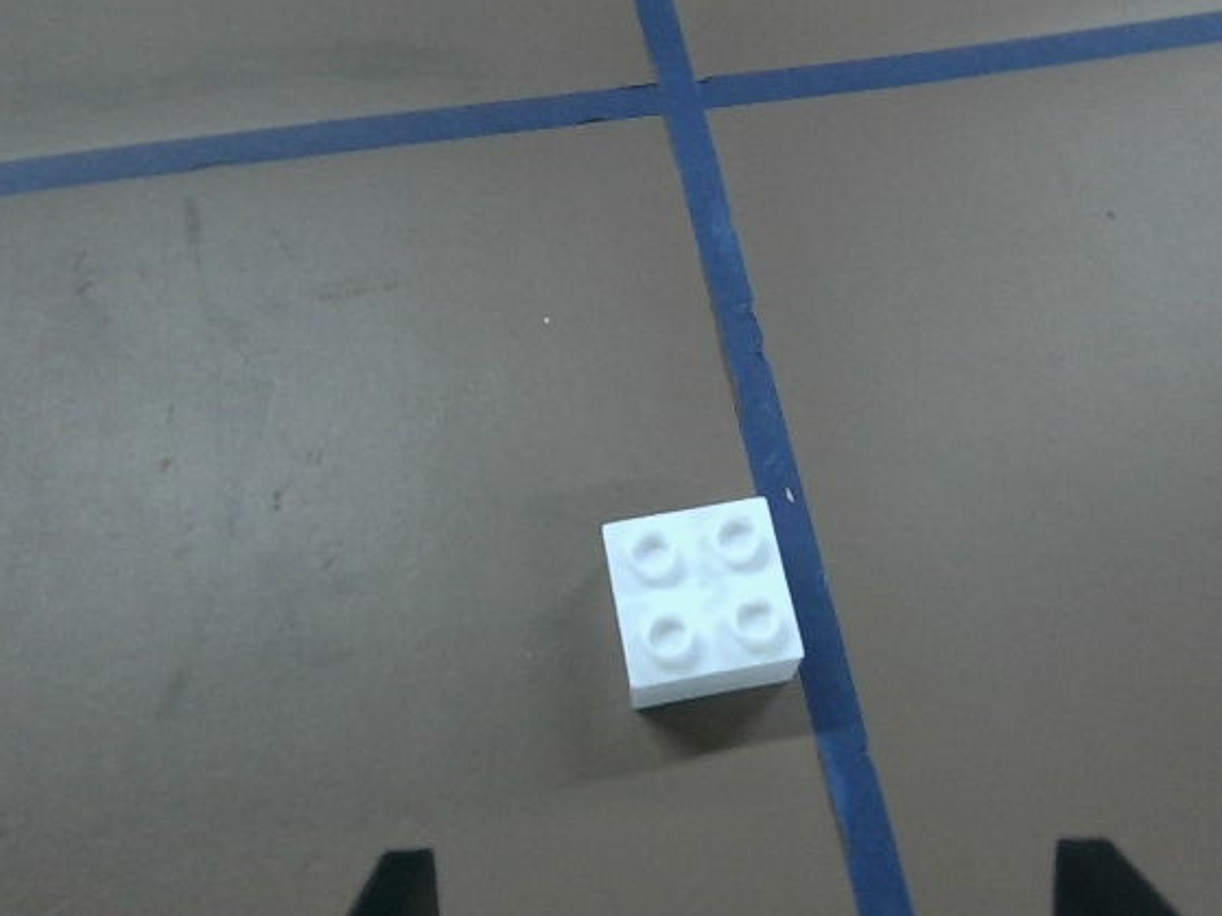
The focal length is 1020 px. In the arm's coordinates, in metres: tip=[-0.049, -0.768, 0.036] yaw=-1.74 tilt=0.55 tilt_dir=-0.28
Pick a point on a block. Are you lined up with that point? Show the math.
Block: at (707, 619)
Spot straight below the gripper: (721, 886)
Gap right in the picture ≈ -0.002 m
Gap up in the picture ≈ 0.043 m
Picture right, in the arm's axes = (cos(yaw), sin(yaw)) = (cos(-1.74), sin(-1.74)) = (-0.168, -0.986)
Picture up, in the arm's axes = (-sin(yaw), cos(yaw)) = (0.986, -0.168)
Move = gap right * picture right + gap up * picture up = -0.002 * (-0.168, -0.986) + 0.043 * (0.986, -0.168) = (0.043, -0.005) m
New position = tip + move = (-0.049, -0.768) + (0.043, -0.005) = (-0.006, -0.773) m
Length of the move = sqrt(0.043^2 + (-0.005)^2) = 0.043 m
Lined up (within 0.02 m)? 0.043 >= 0.02, so no
